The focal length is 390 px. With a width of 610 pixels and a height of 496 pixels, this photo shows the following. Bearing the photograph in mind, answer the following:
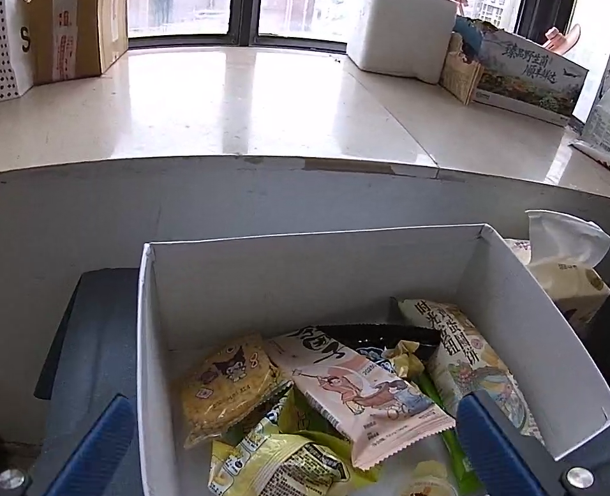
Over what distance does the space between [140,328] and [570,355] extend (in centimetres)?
29.0

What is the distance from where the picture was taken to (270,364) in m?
0.273

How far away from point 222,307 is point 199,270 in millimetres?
42

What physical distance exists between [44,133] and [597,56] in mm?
1046

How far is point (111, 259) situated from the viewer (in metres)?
0.382

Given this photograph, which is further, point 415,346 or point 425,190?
point 425,190

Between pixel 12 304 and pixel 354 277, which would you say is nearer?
pixel 354 277

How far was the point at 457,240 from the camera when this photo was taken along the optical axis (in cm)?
32.4

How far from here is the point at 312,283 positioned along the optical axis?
30.7 centimetres

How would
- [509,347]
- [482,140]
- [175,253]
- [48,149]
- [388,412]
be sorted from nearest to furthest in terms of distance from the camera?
[388,412]
[175,253]
[509,347]
[48,149]
[482,140]

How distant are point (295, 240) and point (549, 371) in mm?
223

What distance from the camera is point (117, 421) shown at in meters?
0.091

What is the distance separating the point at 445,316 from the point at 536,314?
0.263ft

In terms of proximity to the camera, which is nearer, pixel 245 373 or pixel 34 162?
pixel 245 373

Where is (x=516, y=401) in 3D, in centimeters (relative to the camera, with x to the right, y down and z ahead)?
(16.2, 11.3, 25.1)

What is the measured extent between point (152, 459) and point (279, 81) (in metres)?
0.523

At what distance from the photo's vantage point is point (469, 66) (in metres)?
0.588

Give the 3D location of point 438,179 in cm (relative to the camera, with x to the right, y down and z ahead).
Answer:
(13.9, -7.4, 39.0)

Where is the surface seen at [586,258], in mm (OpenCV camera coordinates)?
(317, 4, 359)

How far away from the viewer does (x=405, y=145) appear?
1.364ft

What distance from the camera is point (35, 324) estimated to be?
413 mm

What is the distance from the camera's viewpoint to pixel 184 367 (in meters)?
0.305

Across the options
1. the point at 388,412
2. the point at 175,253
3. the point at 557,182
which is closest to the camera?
the point at 388,412
